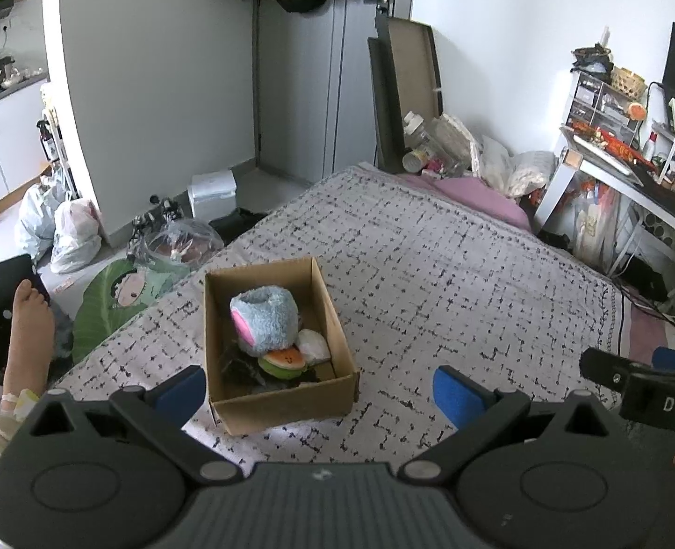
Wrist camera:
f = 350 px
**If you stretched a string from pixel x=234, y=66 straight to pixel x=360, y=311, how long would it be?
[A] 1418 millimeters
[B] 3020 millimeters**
A

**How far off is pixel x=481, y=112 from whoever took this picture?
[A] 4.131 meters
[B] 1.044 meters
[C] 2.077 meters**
B

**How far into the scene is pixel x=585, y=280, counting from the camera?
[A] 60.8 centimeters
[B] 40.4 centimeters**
A

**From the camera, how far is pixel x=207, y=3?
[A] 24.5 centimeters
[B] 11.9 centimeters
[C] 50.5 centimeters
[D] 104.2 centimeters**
D

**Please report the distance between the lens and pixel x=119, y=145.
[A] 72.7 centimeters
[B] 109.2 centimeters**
B

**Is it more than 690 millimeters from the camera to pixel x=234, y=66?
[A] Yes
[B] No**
A

